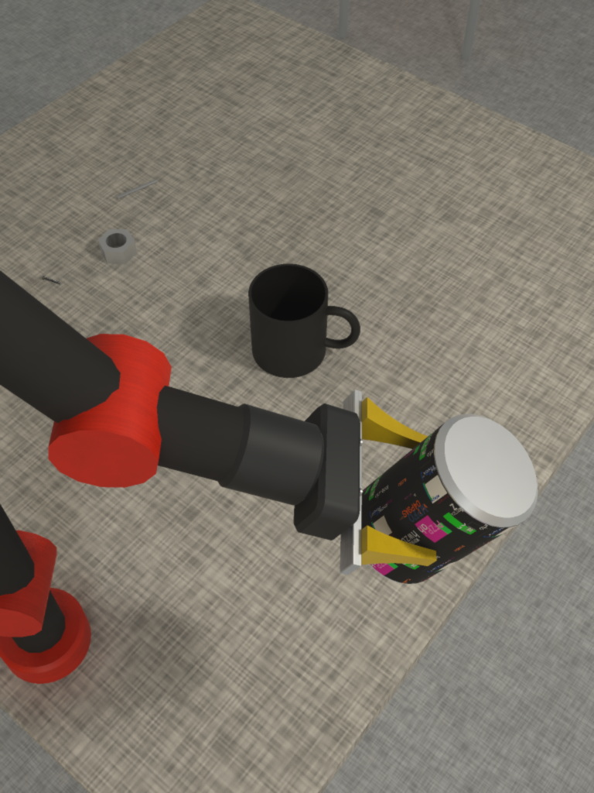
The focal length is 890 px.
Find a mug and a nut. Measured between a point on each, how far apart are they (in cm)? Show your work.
Mug: at (298, 338), depth ≈ 91.5 cm
Nut: at (114, 241), depth ≈ 107.9 cm
Difference in the image plane ≈ 25.8 cm
Depth difference = 107.9 - 91.5 = 16.4 cm
Total distance = √(difference in the image plane² + depth difference²) = √(25.8² + 16.4²) = 30.6 cm
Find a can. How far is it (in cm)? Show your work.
Location: (452, 494)
Opposite edges: (412, 449), (473, 550)
Size in the image = √((473 - 412)² + (550 - 449)²) = 118 px
True size ≈ 7.1 cm
Distance from the camera = focal length × true size / size in the image = 890 × 7.1 / 118 = 53.6 cm
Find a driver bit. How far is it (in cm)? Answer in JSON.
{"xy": [136, 189], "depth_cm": 114.0}
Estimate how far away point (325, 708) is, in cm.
76.2
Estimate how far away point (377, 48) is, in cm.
266.8
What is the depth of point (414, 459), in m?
0.537
